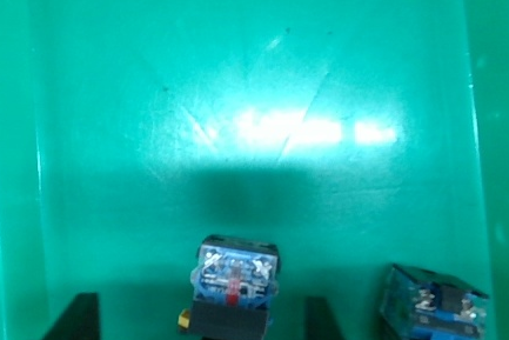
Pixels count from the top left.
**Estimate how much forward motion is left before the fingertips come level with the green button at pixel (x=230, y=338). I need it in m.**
0.022 metres

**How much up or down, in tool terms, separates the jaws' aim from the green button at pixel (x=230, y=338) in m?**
down: 0.021 metres

